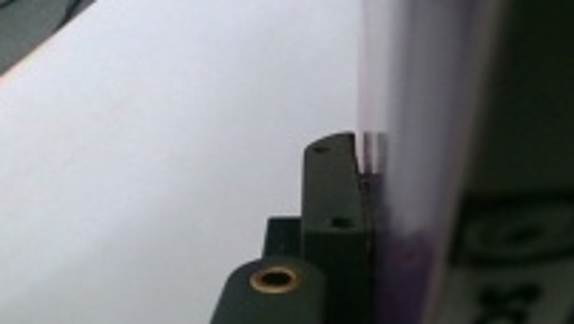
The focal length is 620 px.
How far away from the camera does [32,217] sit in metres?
0.362

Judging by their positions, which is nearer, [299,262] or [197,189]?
[299,262]

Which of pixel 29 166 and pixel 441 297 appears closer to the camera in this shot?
pixel 441 297

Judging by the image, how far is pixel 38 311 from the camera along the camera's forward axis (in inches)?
12.59

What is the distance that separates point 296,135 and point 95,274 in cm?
13.7

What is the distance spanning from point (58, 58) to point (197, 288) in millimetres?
230

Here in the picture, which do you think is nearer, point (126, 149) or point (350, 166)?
point (350, 166)

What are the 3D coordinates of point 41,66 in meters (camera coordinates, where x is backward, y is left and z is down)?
(-0.454, 0.171, -0.066)

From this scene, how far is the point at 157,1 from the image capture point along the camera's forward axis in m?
0.488

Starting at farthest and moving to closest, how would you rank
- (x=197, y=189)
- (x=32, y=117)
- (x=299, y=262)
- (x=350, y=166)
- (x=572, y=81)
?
1. (x=32, y=117)
2. (x=197, y=189)
3. (x=350, y=166)
4. (x=299, y=262)
5. (x=572, y=81)

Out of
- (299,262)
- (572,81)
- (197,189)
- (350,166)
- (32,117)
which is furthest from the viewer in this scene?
(32,117)

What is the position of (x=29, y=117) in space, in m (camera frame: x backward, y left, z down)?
(-0.419, 0.166, -0.028)

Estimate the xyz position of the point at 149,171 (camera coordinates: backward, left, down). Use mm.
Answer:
(-372, 80, 6)

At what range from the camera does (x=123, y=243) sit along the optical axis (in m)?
0.341

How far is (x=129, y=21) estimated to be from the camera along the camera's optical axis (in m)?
0.476

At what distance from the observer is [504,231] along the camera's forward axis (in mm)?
43

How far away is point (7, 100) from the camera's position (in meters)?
0.433

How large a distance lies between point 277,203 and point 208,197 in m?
0.040

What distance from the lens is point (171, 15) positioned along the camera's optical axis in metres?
0.472

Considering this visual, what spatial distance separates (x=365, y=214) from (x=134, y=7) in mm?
436

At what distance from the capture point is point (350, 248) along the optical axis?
0.085m

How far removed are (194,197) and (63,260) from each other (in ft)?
0.249

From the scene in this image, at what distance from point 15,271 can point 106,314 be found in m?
0.062
